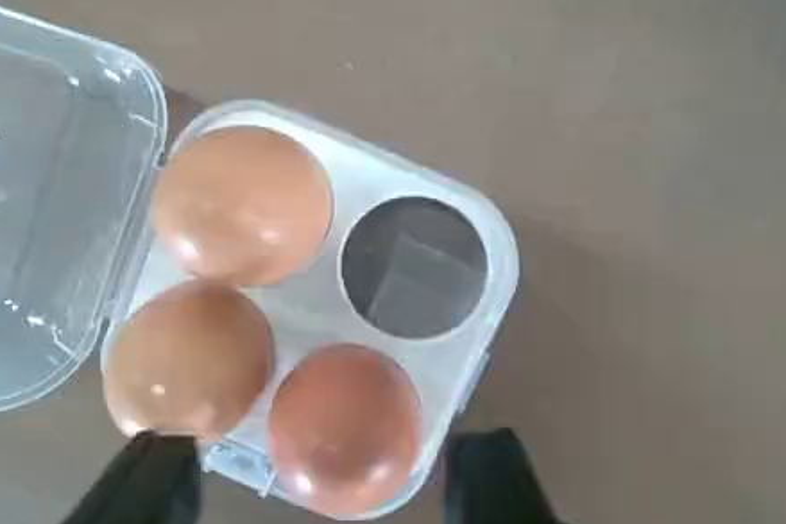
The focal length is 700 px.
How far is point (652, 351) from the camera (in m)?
0.222
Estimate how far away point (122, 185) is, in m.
0.197
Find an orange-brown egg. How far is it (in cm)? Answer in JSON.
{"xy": [192, 353], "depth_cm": 18.1}
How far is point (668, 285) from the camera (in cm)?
21.9
